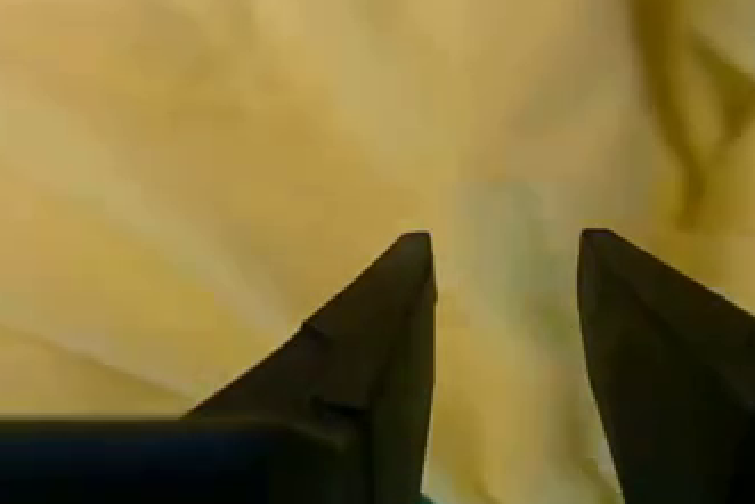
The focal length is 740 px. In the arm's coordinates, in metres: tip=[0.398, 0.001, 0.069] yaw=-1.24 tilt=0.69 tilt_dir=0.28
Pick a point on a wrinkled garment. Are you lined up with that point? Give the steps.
Wrinkled garment: at (183, 14)
Going straight down, the gripper lands at: (469, 326)
Error right in the image ≈ -0.072 m
Error up in the image ≈ 0.079 m
Image right, in the arm's axes = (cos(yaw), sin(yaw)) = (cos(-1.24), sin(-1.24)) = (0.325, -0.946)
Image up, in the arm's axes = (-sin(yaw), cos(yaw)) = (0.946, 0.325)
Move = error right × image right + error up × image up = -0.072 × (0.325, -0.946) + 0.079 × (0.946, 0.325) = (0.051, 0.094) m
Goal = tip + move = (0.398, 0.001) + (0.051, 0.094) = (0.449, 0.095) m
Distance to move = √(0.051² + 0.094²) = 0.107 m
Lined up (within 0.02 m)? 0.107 ≥ 0.02, so no
